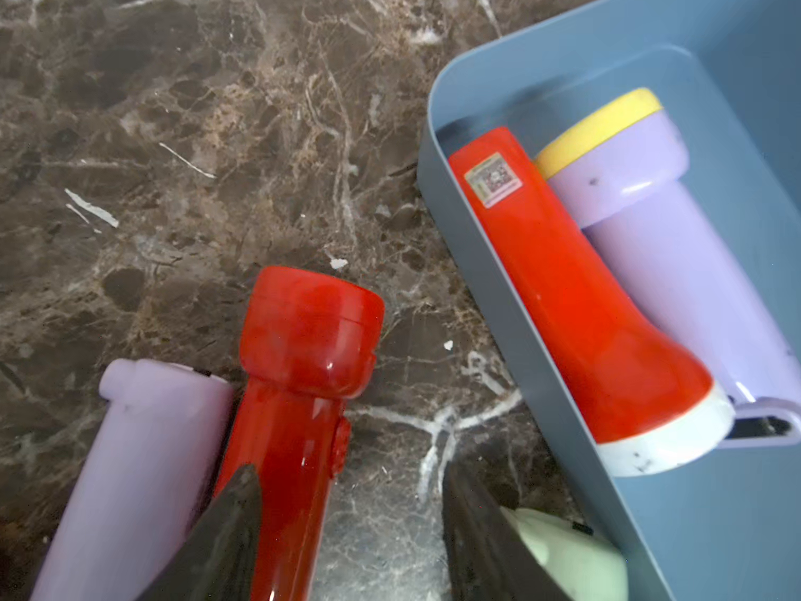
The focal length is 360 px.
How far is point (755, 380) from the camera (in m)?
0.116
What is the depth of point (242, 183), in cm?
15.5
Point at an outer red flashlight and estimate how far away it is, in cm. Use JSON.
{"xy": [315, 319], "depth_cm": 10.3}
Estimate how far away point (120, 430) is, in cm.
10.4
